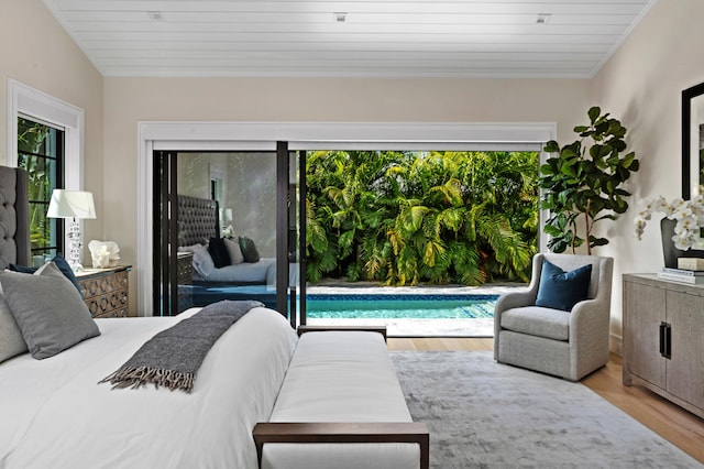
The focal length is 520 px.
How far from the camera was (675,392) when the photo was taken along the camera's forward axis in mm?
3041

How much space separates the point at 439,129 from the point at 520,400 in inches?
103

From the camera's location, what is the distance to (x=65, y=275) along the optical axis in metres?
2.89

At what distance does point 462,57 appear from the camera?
462cm

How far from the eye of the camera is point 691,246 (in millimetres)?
3090

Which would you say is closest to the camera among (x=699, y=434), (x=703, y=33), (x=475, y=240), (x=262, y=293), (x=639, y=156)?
(x=699, y=434)

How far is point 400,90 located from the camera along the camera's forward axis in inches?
192

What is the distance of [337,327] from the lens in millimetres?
3170

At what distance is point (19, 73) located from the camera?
3.68m

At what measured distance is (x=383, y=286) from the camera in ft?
28.0

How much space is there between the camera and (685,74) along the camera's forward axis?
143 inches

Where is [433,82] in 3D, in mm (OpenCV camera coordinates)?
(774, -1440, 4879)

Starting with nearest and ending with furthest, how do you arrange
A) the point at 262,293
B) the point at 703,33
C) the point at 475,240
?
1. the point at 703,33
2. the point at 262,293
3. the point at 475,240

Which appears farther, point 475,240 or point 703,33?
point 475,240

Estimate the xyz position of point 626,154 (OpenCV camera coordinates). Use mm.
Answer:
(2336, -679, 4395)

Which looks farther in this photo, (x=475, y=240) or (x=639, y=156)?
(x=475, y=240)

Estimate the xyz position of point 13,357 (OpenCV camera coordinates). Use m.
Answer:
(-1.39, 0.50, 2.12)

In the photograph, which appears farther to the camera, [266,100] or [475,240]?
[475,240]

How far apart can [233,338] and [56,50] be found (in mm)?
3317

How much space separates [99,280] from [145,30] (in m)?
2.08

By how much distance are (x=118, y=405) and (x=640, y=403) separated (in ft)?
10.0

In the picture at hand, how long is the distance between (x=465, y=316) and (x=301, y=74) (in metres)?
4.02

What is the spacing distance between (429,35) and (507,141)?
1.29m
